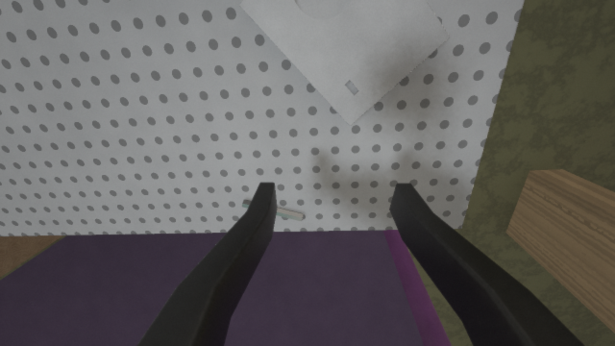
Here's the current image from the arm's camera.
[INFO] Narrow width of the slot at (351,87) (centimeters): 0.4
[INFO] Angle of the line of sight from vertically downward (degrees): 26
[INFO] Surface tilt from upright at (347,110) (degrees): 90
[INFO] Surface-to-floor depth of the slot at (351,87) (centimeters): 0.4
